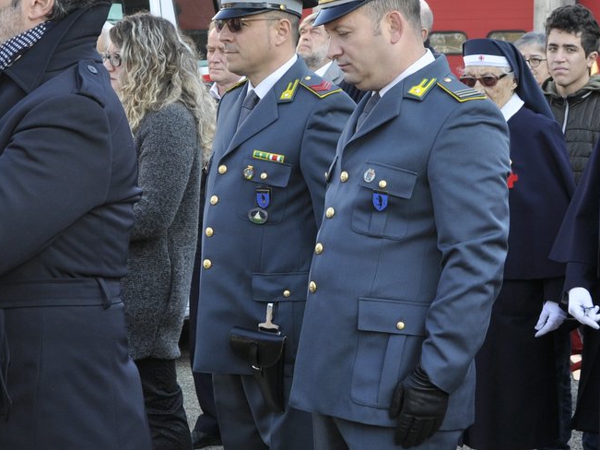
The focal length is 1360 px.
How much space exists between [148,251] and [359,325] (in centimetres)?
160

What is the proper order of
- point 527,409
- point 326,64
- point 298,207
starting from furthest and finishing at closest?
point 326,64 → point 527,409 → point 298,207

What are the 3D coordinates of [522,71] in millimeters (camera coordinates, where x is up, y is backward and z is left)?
(662, -5875, -958)

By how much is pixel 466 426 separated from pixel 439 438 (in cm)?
8

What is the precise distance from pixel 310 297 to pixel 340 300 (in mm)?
163

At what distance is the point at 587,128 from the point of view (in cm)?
671

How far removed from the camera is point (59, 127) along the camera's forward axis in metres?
2.99

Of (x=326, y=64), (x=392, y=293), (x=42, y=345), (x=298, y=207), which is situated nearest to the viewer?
(x=42, y=345)

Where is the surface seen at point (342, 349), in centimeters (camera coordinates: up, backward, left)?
(-34, -368, -11)

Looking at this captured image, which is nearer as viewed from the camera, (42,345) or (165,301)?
(42,345)

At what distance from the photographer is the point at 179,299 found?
5043mm

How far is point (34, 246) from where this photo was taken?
292 centimetres

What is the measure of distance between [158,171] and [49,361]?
2159mm

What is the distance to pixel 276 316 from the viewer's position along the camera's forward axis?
4296 mm

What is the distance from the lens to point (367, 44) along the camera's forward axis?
383 centimetres

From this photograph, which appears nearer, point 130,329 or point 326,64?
point 130,329

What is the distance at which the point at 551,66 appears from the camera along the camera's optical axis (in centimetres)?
682

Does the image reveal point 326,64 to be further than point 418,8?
Yes

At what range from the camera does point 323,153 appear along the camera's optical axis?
14.3 ft

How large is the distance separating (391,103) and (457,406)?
84 centimetres

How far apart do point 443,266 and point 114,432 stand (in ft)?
3.33

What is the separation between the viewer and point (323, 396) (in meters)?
3.70

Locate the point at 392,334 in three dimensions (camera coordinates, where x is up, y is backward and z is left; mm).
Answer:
(-287, -3602, -242)
